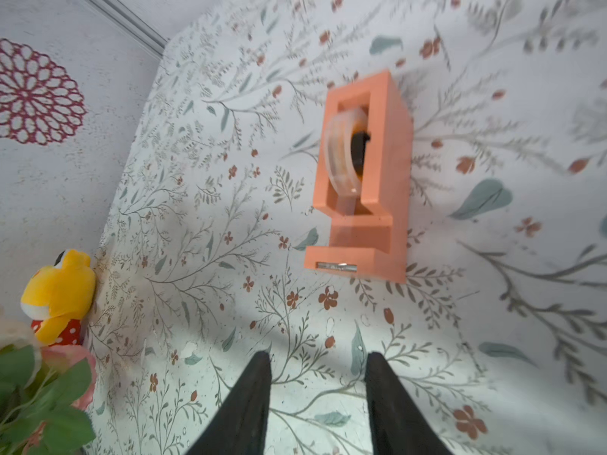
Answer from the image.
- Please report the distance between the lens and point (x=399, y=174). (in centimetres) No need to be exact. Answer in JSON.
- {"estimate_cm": 16}
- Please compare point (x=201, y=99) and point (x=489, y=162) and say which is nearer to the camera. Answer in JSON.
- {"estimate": "point (x=489, y=162)"}
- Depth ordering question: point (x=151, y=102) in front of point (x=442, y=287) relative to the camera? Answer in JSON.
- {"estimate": false}
